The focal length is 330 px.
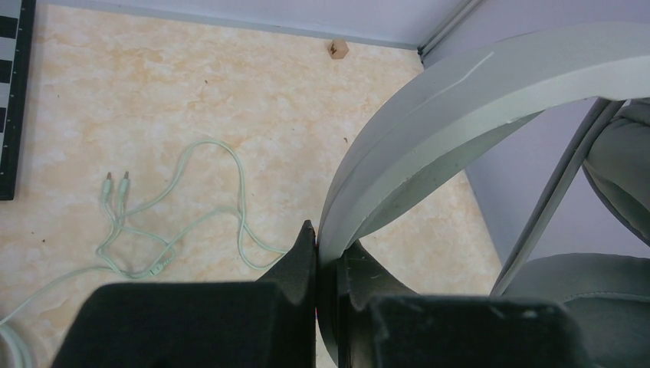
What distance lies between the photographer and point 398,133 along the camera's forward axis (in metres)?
0.088

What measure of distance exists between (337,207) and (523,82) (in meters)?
0.057

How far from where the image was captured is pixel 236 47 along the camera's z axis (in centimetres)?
63.0

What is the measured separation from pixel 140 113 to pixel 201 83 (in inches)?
4.55

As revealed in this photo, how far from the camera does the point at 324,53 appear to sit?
73.2 cm

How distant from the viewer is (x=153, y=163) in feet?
1.604

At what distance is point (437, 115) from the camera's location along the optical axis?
3.23 inches

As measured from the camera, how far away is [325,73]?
710 mm

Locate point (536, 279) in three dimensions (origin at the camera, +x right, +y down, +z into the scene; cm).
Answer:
(11.2, 5.2, 17.9)

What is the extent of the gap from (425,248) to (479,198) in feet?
0.757

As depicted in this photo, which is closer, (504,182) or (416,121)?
(416,121)

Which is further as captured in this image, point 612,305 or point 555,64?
point 612,305

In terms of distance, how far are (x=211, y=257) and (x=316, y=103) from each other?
1.177ft

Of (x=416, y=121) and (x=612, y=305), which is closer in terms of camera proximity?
(x=416, y=121)

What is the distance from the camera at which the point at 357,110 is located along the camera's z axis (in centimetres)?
71.2

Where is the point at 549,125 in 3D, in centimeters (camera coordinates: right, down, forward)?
(45.6, -12.2, 68.2)

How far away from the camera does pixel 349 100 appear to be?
0.713 meters

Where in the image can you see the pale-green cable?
(192,208)
